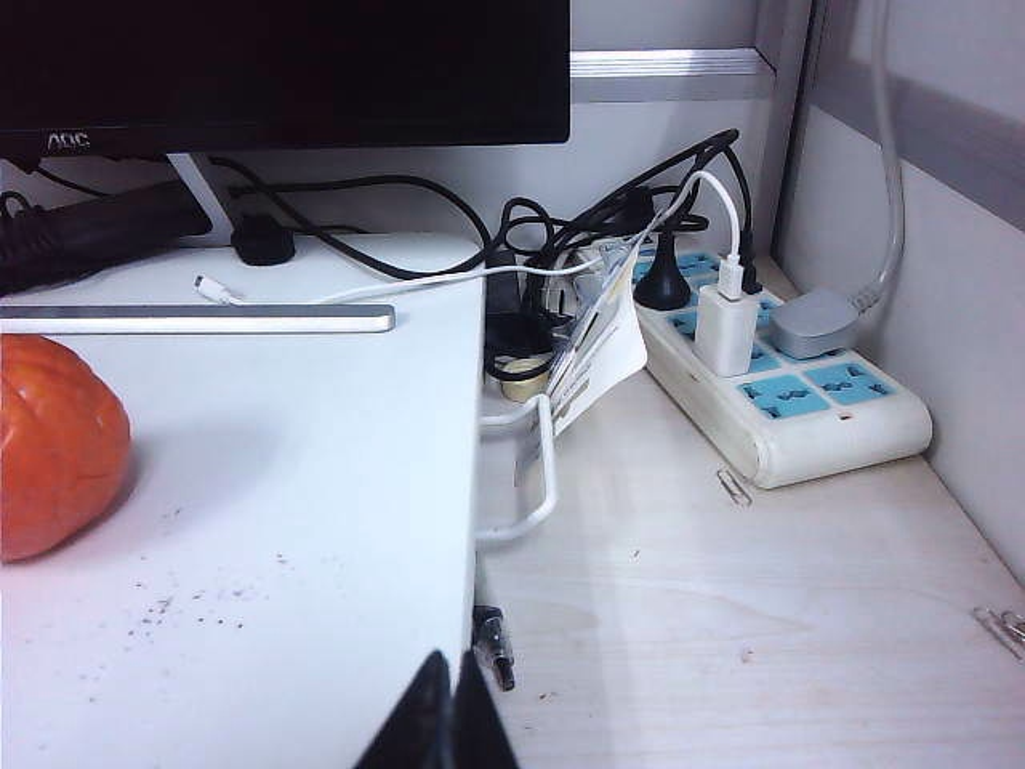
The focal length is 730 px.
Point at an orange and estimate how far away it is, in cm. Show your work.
Position in the image: (56, 441)
Edges: (67, 346), (67, 542)
Size in pixels = 542 - 346 = 196 px
Real size ≈ 6.7 cm
Distance = focal length * real size / size in pixels = 730 * 6.7 / 196 = 25.0 cm
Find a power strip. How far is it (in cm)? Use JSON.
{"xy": [785, 386], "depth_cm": 38.1}
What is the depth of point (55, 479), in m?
0.231
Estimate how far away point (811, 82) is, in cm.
53.7
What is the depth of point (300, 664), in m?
0.213
